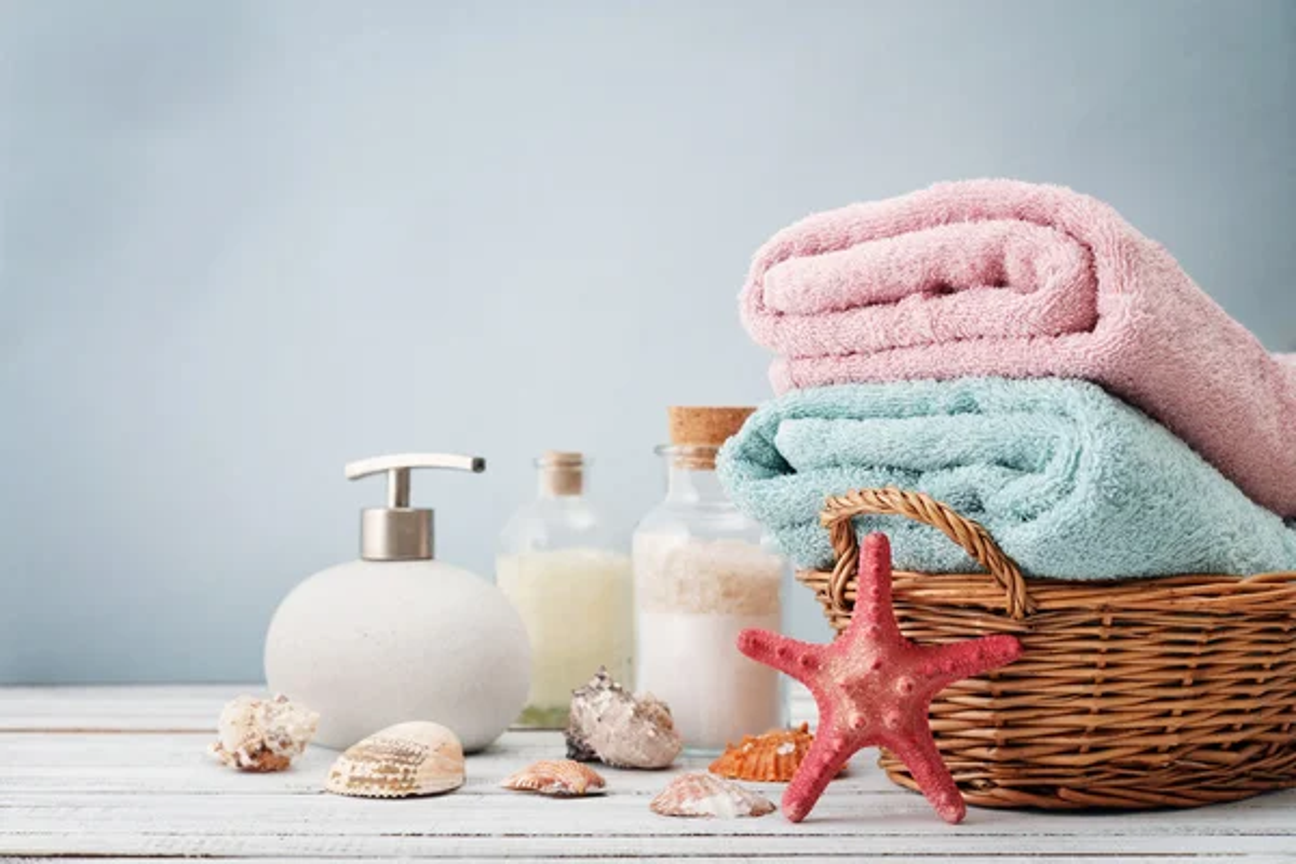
<question>Does the small glass jar seen at 703,595 appear deeper in the image than the red starfish seen at 875,690? Yes or no?</question>
<answer>Yes.</answer>
<question>Can you estimate how far the red starfish seen at 875,690 is from point 1020,446 (inches)? A rough figure will do. Number only.</question>
<answer>5</answer>
<question>the depth at the brown speckled shell seen at 765,754 (inches)? A rough figure will do. Number only.</question>
<answer>38</answer>
<question>Distance of point 16,448 from the lens (inches)? A rough figure will do. Number only.</question>
<answer>51</answer>
<question>Give me the range from the camera to the white ceramic soap dispenser seen at 400,629. In inches, please. A rough figure will do. Number only.</question>
<answer>40</answer>
<question>Given the cork stopper seen at 703,433 and point 1132,24, return the one farther from the camera.</question>
<answer>point 1132,24</answer>
<question>What distance separates the ridged scallop shell seen at 400,763 from the camera (inches)? A rough figure will do. Number only.</question>
<answer>36</answer>
<question>Let me know the depth of point 860,258. In inches, please. A rough figure will do. Number only.</question>
<answer>36</answer>
